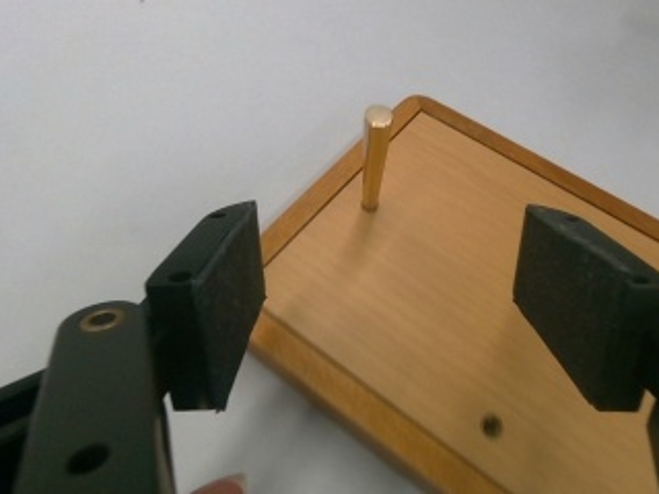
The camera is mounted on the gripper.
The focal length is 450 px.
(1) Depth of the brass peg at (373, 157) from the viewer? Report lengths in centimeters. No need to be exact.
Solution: Roughly 13 cm
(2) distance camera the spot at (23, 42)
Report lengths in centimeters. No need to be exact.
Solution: Roughly 22 cm
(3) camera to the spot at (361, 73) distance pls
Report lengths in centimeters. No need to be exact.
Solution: Roughly 22 cm
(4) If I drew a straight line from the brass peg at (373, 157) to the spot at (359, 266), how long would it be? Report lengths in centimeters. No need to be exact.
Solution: Roughly 4 cm
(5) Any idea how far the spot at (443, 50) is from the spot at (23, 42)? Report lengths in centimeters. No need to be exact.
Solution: Roughly 21 cm
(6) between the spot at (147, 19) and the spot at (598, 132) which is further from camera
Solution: The spot at (147, 19)
